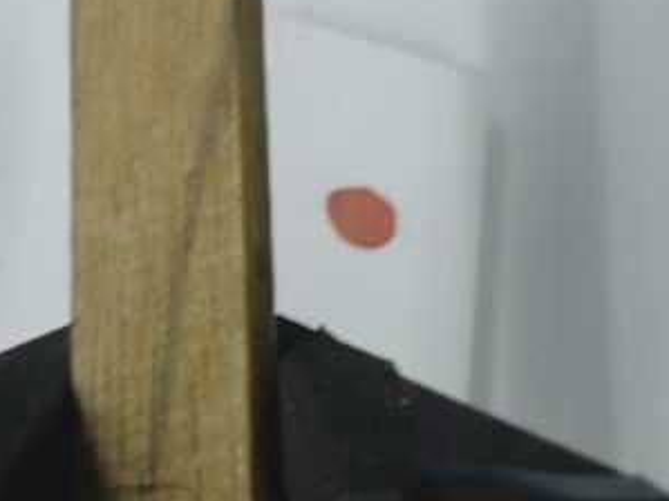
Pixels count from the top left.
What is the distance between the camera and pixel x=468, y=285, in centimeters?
32.3

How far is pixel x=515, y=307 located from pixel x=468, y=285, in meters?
0.029

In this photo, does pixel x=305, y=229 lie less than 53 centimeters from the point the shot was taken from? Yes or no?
Yes.

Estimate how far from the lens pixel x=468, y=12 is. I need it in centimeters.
38.0

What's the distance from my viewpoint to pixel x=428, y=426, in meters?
0.098

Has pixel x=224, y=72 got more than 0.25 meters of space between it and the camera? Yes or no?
No.

